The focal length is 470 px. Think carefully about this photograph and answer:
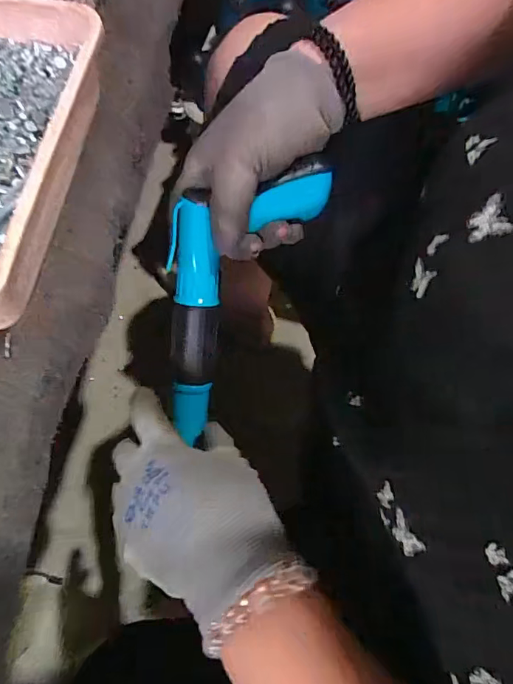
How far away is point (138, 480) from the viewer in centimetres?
27.7

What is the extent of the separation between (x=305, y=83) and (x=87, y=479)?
66.7cm

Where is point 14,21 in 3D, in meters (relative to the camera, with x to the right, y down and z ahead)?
(-0.149, -0.189, 0.269)

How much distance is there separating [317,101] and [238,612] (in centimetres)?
29.8

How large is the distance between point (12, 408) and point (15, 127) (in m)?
0.16

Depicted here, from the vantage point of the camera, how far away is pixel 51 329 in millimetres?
232

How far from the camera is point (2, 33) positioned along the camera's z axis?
0.903ft

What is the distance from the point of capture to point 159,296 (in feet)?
2.86

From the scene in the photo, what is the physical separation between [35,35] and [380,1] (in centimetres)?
21.6

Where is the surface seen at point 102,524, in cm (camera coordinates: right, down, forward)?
(-26.2, 29.9, 73.3)

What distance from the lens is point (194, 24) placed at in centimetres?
71.0

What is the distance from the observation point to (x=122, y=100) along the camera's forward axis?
0.969 ft

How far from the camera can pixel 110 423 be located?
2.608ft

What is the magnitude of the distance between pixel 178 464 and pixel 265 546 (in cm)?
6.8

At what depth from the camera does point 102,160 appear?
0.27m

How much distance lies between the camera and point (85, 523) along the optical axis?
734 mm

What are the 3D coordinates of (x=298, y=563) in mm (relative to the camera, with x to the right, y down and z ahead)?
(17, 114, 242)
